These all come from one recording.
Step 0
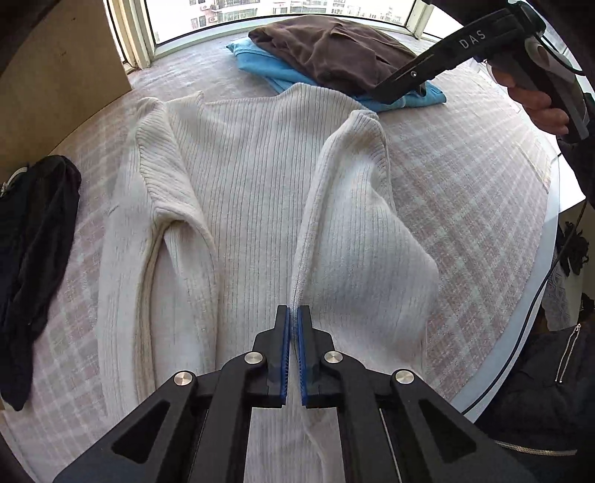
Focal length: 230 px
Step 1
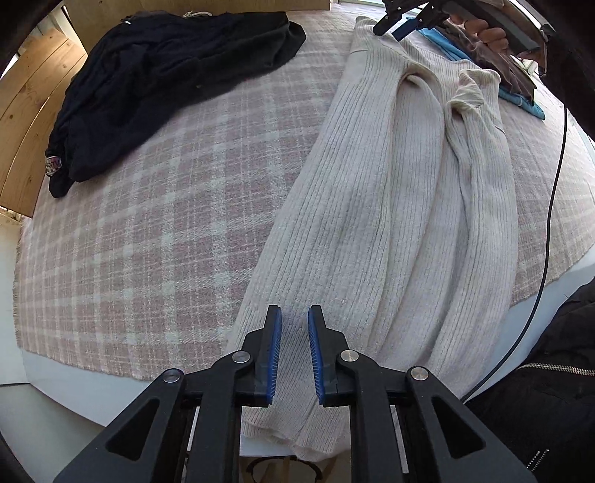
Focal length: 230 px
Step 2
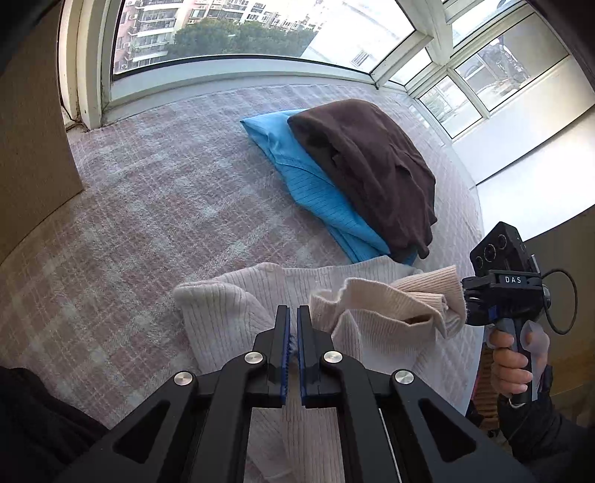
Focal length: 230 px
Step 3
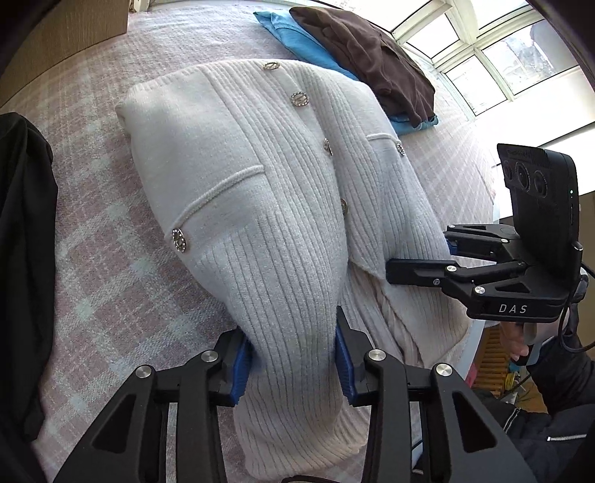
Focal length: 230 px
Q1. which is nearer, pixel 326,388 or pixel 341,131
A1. pixel 326,388

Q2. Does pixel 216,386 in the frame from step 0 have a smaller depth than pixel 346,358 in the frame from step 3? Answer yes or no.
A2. yes

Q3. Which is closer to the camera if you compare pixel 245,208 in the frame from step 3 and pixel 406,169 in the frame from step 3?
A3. pixel 245,208 in the frame from step 3

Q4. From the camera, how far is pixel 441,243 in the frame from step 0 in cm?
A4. 19

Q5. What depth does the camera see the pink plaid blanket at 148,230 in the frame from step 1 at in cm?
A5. 17

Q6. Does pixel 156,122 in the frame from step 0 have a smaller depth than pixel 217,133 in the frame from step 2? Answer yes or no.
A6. yes

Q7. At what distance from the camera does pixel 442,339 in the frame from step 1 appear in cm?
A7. 11

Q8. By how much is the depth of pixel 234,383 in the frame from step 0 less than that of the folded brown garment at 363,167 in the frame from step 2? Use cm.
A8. 15

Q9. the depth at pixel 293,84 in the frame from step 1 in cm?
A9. 20

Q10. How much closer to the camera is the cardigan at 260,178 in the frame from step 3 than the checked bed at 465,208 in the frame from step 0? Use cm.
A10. 12

